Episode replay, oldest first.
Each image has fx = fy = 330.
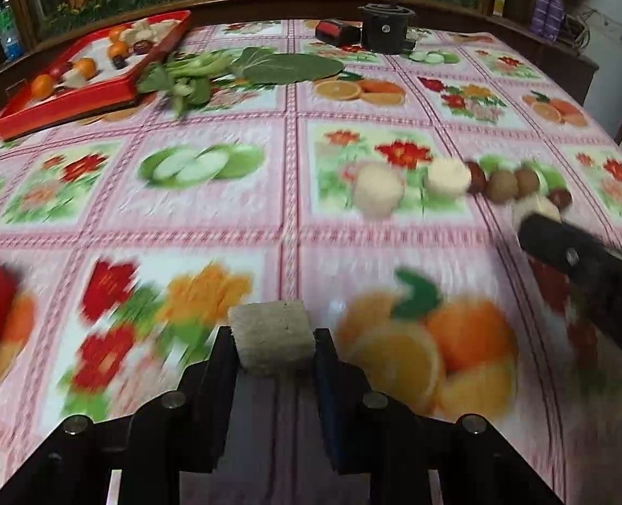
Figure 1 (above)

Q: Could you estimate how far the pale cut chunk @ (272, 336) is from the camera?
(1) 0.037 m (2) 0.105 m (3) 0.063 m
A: (2)
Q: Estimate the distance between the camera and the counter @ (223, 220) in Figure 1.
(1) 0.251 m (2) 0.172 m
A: (2)
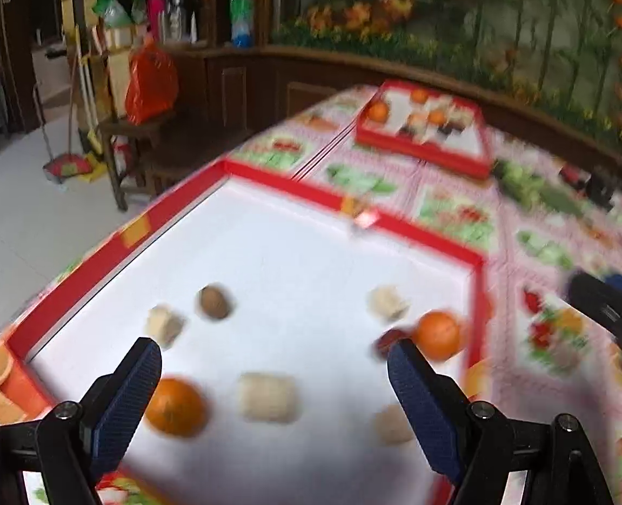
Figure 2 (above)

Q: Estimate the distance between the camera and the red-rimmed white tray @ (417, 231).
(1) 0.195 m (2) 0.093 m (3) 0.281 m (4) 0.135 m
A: (3)
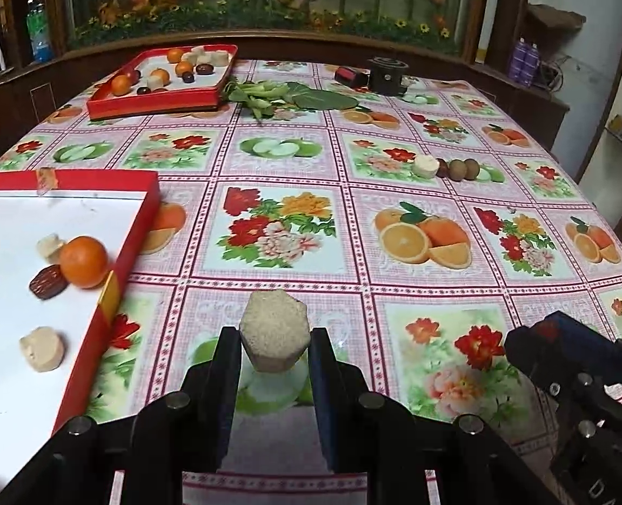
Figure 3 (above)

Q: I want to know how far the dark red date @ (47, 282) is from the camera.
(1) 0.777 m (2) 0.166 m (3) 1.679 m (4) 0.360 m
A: (2)
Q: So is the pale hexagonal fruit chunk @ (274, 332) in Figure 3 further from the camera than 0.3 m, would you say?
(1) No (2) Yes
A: (1)
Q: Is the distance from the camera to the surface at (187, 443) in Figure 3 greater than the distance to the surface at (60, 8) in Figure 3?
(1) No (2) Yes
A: (1)
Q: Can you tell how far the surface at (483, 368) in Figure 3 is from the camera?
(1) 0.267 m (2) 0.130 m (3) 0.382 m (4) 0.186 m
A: (4)
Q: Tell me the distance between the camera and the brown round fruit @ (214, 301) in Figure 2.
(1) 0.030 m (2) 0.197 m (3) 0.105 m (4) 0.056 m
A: (2)
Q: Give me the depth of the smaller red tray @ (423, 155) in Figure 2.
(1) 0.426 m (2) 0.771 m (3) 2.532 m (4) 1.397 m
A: (1)
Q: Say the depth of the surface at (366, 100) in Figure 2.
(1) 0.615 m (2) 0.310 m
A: (1)
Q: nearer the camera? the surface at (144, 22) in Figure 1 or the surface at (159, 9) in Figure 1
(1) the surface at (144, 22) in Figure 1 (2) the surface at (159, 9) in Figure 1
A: (1)
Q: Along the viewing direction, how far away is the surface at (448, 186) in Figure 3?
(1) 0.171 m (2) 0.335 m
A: (2)
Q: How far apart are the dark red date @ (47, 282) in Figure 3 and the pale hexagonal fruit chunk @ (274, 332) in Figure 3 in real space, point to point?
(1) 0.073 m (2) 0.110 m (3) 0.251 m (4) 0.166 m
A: (4)
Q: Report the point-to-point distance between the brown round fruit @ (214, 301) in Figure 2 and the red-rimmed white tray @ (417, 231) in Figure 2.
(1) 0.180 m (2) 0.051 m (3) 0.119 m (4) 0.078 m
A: (1)
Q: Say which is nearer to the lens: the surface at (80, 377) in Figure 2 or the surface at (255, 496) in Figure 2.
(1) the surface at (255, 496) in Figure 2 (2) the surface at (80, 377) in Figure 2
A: (1)
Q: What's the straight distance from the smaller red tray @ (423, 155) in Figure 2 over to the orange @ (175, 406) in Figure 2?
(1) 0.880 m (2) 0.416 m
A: (2)
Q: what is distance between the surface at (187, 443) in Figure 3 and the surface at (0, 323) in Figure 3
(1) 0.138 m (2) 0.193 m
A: (2)
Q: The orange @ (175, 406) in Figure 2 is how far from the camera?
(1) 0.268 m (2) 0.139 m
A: (2)
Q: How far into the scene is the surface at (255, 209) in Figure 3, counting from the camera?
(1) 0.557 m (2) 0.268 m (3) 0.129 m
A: (2)
